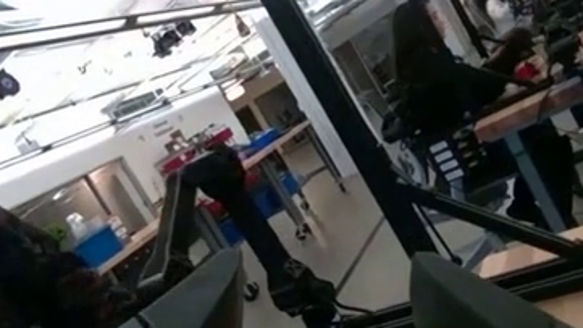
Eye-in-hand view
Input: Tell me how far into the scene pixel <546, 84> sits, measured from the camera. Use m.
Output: 1.89 m
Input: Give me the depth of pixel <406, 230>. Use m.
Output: 0.78 m
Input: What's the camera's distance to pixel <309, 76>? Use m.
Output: 0.76 m
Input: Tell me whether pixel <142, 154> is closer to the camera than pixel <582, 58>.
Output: no
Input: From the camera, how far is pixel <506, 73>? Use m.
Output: 2.23 m
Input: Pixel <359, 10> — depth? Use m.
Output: 5.51 m
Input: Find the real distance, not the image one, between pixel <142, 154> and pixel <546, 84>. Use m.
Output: 4.48 m
